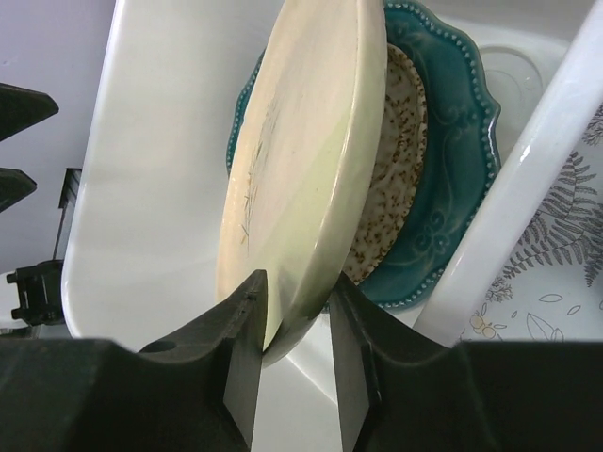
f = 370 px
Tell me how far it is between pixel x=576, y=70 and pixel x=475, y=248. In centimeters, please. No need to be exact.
Close to 5 cm.
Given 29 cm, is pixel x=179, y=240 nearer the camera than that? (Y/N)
N
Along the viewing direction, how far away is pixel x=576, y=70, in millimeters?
89 mm from the camera.
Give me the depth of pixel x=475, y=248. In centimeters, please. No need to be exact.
Roughly 10 cm from the viewpoint.
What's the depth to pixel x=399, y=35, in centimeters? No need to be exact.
21 cm from the camera.
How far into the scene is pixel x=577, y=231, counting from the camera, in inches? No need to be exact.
Roughly 9 in from the viewpoint.
